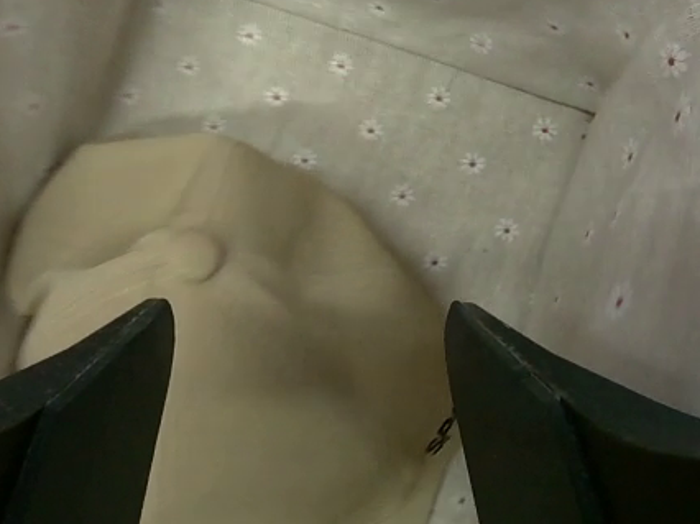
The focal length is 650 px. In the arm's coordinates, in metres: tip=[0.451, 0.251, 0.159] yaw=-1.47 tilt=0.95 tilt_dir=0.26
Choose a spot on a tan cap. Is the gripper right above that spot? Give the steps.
Tan cap: pixel (299, 464)
Spot straight below the gripper: (350, 290)
Error right in the picture: about -0.012 m
Error up in the picture: about -0.055 m
Picture right, in the arm's axes = (cos(yaw), sin(yaw)) = (cos(-1.47), sin(-1.47)) = (0.101, -0.995)
Picture up, in the arm's axes = (-sin(yaw), cos(yaw)) = (0.995, 0.101)
Move = error right * picture right + error up * picture up = -0.012 * (0.101, -0.995) + (-0.055) * (0.995, 0.101) = (-0.056, 0.006) m
New position = tip + move = (0.451, 0.251) + (-0.056, 0.006) = (0.395, 0.257) m
Distance to move = sqrt((-0.056)^2 + 0.006^2) = 0.056 m
Lined up (within 0.02 m)? 0.056 >= 0.02, so no
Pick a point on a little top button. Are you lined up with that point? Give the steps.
Little top button: pixel (186, 253)
Spot straight below the gripper: (350, 290)
Error right in the picture: about -0.044 m
Error up in the picture: about 0.012 m
Picture right, in the arm's axes = (cos(yaw), sin(yaw)) = (cos(-1.47), sin(-1.47)) = (0.101, -0.995)
Picture up, in the arm's axes = (-sin(yaw), cos(yaw)) = (0.995, 0.101)
Move = error right * picture right + error up * picture up = -0.044 * (0.101, -0.995) + 0.012 * (0.995, 0.101) = (0.007, 0.045) m
New position = tip + move = (0.451, 0.251) + (0.007, 0.045) = (0.458, 0.296) m
Distance to move = sqrt(0.007^2 + 0.045^2) = 0.046 m
Lined up (within 0.02 m)? 0.046 >= 0.02, so no
